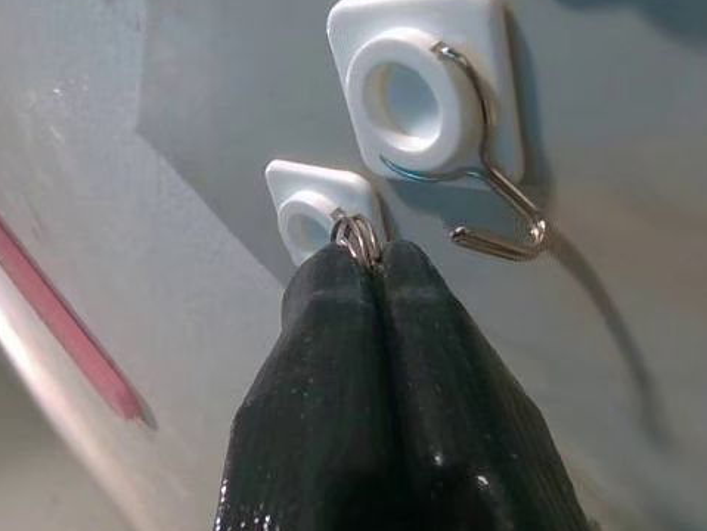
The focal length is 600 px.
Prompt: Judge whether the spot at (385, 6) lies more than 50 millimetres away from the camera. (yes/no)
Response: yes

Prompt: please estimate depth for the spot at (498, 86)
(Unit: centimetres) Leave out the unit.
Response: 10

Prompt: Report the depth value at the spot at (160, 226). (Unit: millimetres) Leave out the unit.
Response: 268

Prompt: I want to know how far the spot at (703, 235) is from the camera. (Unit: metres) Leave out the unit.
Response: 0.10

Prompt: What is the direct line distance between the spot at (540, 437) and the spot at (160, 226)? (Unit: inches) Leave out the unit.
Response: 9

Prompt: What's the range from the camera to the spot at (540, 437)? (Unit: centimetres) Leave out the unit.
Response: 6

